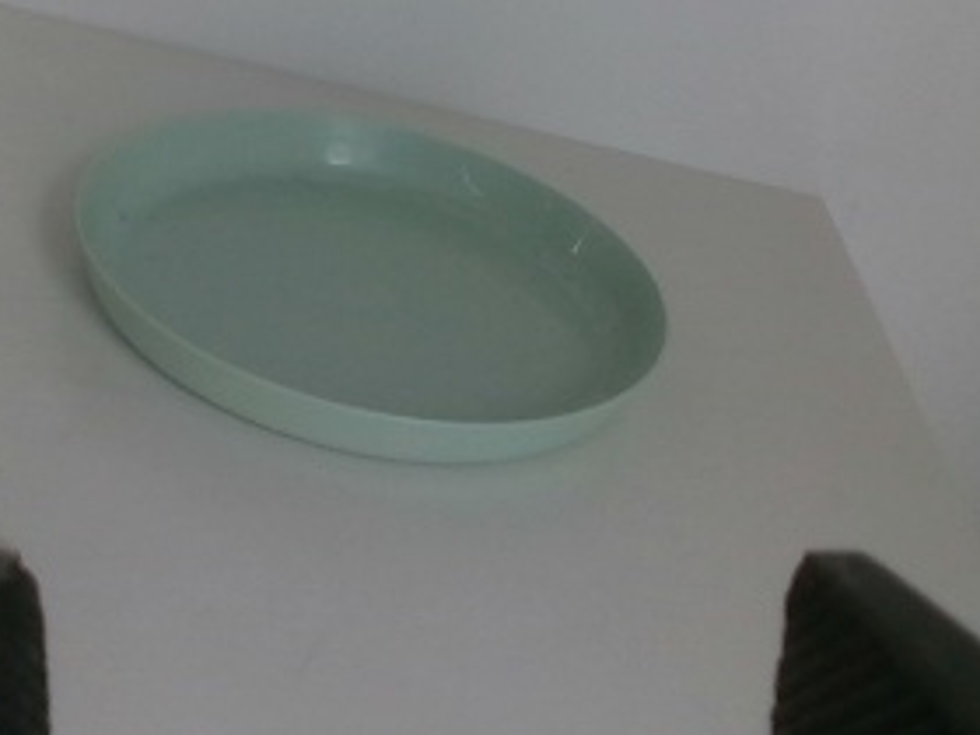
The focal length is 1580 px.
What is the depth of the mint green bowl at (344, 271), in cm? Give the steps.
True span ~ 18.1 cm
Opposite edges: (78, 215), (656, 360)
Span in the image = sqrt((656 - 78)**2 + (360 - 215)**2) = 596 px
Distance from the camera = focal length * true span / span in the image = 1580 * 18.1 / 596 = 48.0 cm
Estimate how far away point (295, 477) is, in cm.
41.1
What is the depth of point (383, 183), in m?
0.57
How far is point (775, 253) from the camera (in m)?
0.60
